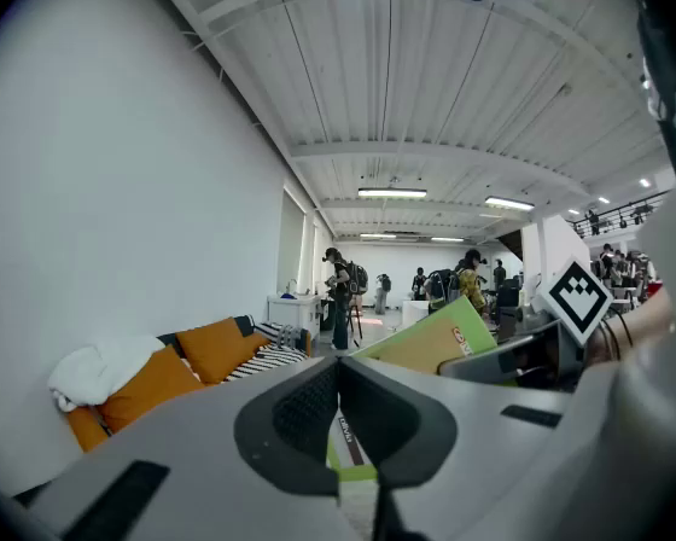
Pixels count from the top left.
Q1. The book seen at (x=438, y=339) or point (x=357, y=402), farther from camera? Reply in plain English.
A1. Depth comparison of the book seen at (x=438, y=339) and point (x=357, y=402): the farther is the book seen at (x=438, y=339).

Q2. Point (x=190, y=122) or point (x=372, y=126), farther from camera? Reply in plain English.
A2. Depth comparison of point (x=190, y=122) and point (x=372, y=126): the farther is point (x=372, y=126).

Q3. Point (x=182, y=169) or point (x=461, y=167), farther from camera? Reply in plain English.
A3. Depth comparison of point (x=182, y=169) and point (x=461, y=167): the farther is point (x=461, y=167).

Q4. Point (x=473, y=323) or point (x=455, y=255), farther from camera? Reply in plain English.
A4. Depth comparison of point (x=473, y=323) and point (x=455, y=255): the farther is point (x=455, y=255).

